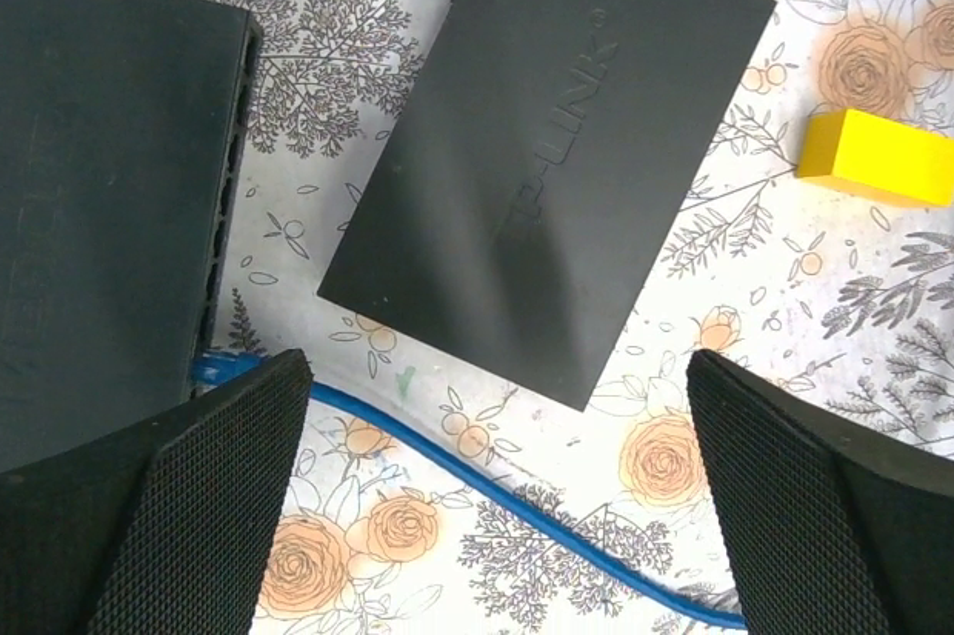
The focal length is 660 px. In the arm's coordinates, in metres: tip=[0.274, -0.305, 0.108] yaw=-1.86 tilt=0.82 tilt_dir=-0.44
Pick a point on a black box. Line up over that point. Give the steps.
Black box: pixel (577, 80)
Where the gripper would land: (469, 314)
Error right in the picture ≈ 0.036 m
Error up in the picture ≈ 0.078 m
Picture right, in the arm's axes = (cos(yaw), sin(yaw)) = (cos(-1.86), sin(-1.86)) = (-0.285, -0.958)
Picture up, in the arm's axes = (-sin(yaw), cos(yaw)) = (0.958, -0.285)
Move = error right * picture right + error up * picture up = 0.036 * (-0.285, -0.958) + 0.078 * (0.958, -0.285) = (0.064, -0.057) m
New position = tip + move = (0.274, -0.305) + (0.064, -0.057) = (0.338, -0.362) m
Distance to move = sqrt(0.064^2 + (-0.057)^2) = 0.086 m
Lined up already (within 0.02 m)? 0.086 >= 0.02, so no
